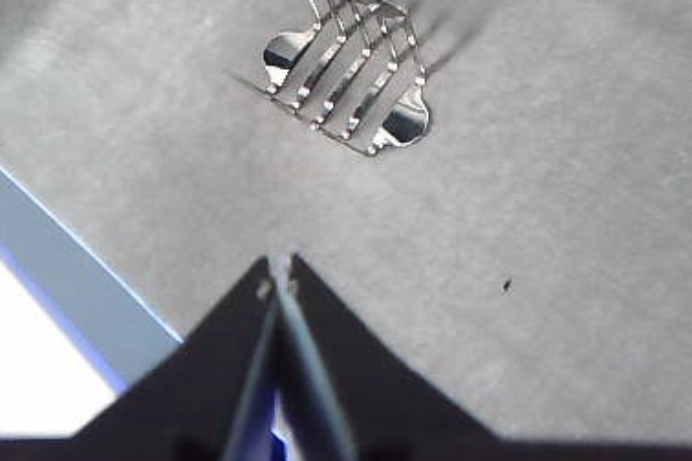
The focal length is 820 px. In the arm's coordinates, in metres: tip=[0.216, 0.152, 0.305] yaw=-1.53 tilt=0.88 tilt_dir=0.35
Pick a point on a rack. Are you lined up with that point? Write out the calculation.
Rack: at (352, 57)
Spot straight below the gripper: (502, 453)
Offset right in the image ≈ -0.059 m
Offset up in the image ≈ 0.211 m
Image right, in the arm's axes = (cos(yaw), sin(yaw)) = (cos(-1.53), sin(-1.53)) = (0.041, -0.999)
Image up, in the arm's axes = (-sin(yaw), cos(yaw)) = (0.999, 0.041)
Move = offset right · image right + offset up · image up = -0.059 · (0.041, -0.999) + 0.211 · (0.999, 0.041) = (0.208, 0.068) m
Target = tip + move = (0.216, 0.152) + (0.208, 0.068) = (0.424, 0.220) m
Distance to move = √(0.208² + 0.068²) = 0.219 m
Lined up (within 0.02 m)? 0.219 ≥ 0.02, so no
